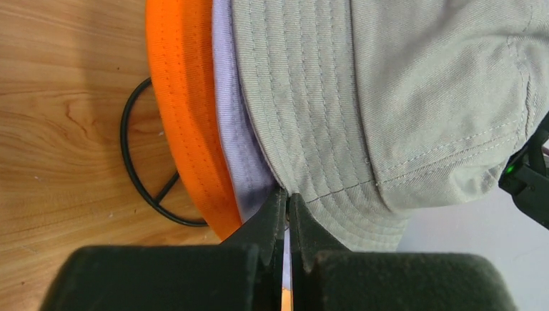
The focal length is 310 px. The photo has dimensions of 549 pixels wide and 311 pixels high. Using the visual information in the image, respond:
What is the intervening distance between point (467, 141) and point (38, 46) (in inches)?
10.09

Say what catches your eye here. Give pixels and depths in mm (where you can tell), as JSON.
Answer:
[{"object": "grey hat", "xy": [409, 92], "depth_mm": 127}, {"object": "lavender hat", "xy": [231, 128], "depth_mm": 132}, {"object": "black wire stand", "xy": [126, 159]}, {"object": "orange hat", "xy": [184, 106], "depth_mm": 139}]

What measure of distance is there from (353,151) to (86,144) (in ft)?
0.597

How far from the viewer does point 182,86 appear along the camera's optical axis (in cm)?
13.8

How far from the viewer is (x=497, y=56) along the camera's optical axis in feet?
0.422

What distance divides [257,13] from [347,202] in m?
0.091

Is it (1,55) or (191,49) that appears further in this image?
(1,55)

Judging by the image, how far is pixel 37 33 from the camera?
0.678 ft

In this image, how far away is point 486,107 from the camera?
0.129 m

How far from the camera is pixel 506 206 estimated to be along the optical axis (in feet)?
2.078

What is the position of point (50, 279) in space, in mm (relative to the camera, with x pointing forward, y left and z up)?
(183, 130, -72)

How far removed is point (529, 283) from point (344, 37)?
2.570ft

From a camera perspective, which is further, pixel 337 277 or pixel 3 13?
pixel 3 13

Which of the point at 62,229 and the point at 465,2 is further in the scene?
the point at 62,229

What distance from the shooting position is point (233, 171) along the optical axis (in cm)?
13.5

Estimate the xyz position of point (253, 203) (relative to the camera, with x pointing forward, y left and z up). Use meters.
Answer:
(0.139, 0.009, -0.021)

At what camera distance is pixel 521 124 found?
5.27 inches

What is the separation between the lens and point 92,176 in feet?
0.701
